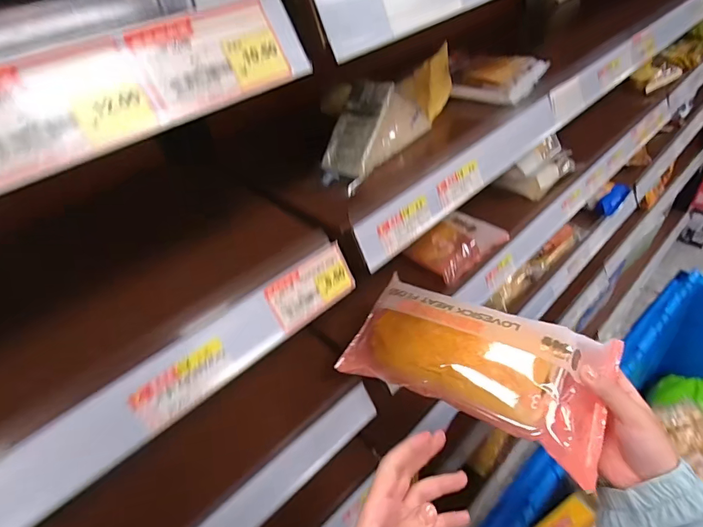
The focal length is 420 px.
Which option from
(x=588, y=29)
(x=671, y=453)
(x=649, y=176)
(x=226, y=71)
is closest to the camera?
(x=226, y=71)

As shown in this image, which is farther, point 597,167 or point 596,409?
point 597,167

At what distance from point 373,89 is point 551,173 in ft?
1.272

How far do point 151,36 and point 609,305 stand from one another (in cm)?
165.1

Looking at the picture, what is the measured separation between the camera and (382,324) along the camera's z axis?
0.412 metres

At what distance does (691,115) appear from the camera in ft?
4.179

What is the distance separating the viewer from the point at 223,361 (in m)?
0.295

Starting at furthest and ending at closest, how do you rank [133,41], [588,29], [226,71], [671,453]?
1. [588,29]
2. [671,453]
3. [226,71]
4. [133,41]

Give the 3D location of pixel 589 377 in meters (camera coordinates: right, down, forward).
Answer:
(0.190, 0.091, 0.326)

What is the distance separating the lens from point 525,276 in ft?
2.694

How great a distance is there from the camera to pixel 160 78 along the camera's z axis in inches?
7.53

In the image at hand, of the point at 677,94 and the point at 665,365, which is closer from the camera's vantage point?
the point at 665,365

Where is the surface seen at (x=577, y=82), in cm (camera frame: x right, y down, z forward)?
(28.7, -22.9, 51.7)

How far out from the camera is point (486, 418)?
341mm

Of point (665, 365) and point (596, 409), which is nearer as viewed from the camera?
point (596, 409)

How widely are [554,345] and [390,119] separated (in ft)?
0.829

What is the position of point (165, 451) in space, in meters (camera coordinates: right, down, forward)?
(-0.200, 0.203, 0.462)

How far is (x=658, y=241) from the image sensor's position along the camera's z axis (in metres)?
1.691

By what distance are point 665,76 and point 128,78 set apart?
1.137 metres

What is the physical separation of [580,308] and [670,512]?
0.965m

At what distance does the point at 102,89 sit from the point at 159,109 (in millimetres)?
22

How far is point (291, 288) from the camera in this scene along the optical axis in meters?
0.319

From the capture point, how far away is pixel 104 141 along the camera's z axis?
0.182 meters
